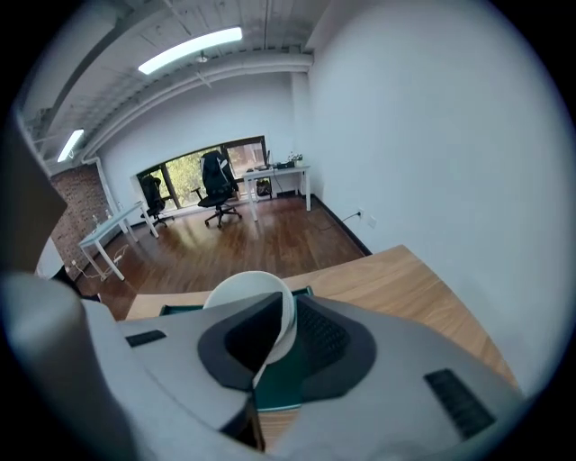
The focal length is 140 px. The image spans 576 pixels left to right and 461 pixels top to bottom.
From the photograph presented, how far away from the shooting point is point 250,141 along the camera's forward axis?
2.521 meters

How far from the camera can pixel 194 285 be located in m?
1.183

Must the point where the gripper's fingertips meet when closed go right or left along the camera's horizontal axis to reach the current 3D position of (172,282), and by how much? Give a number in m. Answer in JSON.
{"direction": "left", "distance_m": 1.326}

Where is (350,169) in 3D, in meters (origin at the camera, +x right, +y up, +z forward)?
(0.660, 0.630, 1.305)

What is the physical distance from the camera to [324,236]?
167.8 centimetres

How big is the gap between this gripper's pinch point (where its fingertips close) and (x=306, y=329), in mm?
35

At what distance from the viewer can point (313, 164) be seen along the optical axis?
2.317 metres

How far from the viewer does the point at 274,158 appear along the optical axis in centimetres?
273.0

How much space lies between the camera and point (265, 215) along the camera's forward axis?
7.686 ft

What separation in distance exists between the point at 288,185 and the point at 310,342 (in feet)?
10.061

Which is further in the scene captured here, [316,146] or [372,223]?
[316,146]

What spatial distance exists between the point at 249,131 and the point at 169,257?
2676 mm

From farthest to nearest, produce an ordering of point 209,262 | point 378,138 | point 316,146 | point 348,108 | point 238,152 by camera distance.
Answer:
point 238,152 → point 316,146 → point 209,262 → point 348,108 → point 378,138

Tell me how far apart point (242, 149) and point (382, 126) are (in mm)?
2724

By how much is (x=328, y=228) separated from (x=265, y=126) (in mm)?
2312

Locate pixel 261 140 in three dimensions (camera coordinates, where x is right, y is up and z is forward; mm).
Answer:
(-570, 1868, 2528)

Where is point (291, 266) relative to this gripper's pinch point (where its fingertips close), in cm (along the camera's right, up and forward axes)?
(3.3, -32.1, 122.5)

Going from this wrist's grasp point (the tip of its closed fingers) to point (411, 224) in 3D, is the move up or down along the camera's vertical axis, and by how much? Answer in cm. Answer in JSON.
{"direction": "up", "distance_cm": 8.1}

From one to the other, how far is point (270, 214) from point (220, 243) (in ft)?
3.145

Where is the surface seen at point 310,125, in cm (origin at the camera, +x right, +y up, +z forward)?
(37.7, 181.0, 202.9)

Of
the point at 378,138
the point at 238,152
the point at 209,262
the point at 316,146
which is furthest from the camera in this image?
the point at 238,152

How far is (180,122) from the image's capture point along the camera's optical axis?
1909 mm

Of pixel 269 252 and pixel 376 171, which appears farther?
pixel 269 252

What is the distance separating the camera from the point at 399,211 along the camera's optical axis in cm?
80.9

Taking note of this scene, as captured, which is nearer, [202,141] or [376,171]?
[376,171]

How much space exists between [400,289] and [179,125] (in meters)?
3.785

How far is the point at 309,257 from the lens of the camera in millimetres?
1416
